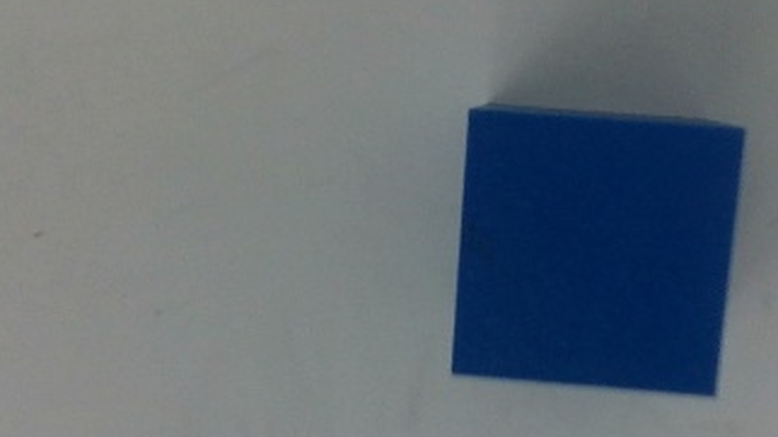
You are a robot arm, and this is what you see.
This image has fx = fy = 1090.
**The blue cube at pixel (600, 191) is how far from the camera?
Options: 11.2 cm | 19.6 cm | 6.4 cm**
19.6 cm

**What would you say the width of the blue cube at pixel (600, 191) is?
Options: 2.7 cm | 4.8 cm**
4.8 cm

